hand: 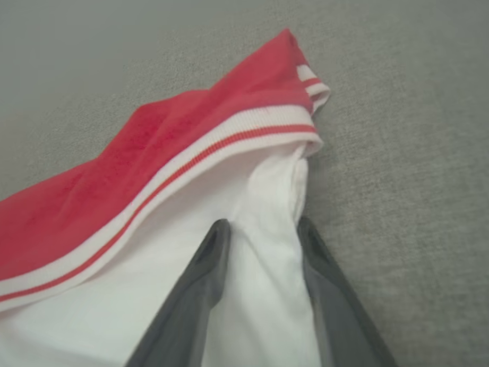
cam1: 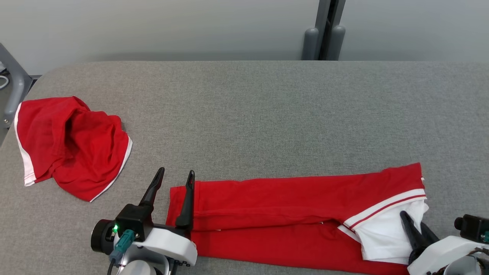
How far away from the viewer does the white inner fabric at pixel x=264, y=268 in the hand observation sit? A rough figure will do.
9 cm.
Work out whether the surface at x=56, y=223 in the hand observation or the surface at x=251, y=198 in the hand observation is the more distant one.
The surface at x=56, y=223 in the hand observation.
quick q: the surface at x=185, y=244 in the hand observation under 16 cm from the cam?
Yes.
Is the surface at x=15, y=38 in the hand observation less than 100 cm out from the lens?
Yes.
